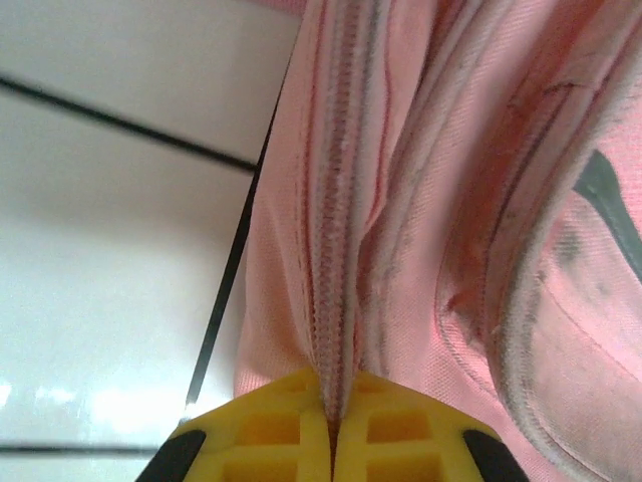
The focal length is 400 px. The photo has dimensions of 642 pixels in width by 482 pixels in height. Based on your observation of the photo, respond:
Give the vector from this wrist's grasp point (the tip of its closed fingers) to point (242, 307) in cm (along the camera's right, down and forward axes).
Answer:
(-2.7, -1.3, 4.0)

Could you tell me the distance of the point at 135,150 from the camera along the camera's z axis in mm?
111

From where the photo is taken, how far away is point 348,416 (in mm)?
69

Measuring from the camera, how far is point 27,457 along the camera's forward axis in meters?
0.118

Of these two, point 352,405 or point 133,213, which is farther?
point 133,213

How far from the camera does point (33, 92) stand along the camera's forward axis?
0.099 metres

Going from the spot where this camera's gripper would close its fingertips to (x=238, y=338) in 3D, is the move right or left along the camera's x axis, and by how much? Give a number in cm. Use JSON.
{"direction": "left", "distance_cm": 2.9}

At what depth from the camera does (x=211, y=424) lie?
0.216 ft

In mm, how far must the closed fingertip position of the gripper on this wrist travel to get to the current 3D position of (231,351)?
52

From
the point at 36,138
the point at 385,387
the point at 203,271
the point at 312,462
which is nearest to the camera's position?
the point at 312,462

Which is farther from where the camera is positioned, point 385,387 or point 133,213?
point 133,213

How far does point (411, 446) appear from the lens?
60mm

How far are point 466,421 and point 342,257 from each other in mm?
35

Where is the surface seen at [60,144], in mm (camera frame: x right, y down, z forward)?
(-68, -26, 104)

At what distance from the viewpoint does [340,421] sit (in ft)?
0.220

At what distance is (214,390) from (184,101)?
94mm

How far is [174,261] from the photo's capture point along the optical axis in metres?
0.122

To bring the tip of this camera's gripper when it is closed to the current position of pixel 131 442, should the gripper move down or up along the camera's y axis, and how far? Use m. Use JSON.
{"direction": "down", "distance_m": 0.031}

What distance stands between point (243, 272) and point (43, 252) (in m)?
0.056

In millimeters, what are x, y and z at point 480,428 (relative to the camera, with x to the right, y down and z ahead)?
(27, 30, 65)

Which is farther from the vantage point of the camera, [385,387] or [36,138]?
[36,138]

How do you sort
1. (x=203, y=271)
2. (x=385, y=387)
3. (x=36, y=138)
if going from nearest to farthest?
(x=385, y=387)
(x=36, y=138)
(x=203, y=271)

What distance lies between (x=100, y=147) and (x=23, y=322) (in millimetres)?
54

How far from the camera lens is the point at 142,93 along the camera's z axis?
4.27 inches

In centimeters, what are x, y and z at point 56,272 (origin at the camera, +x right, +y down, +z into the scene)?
(-7.4, 0.8, 11.0)
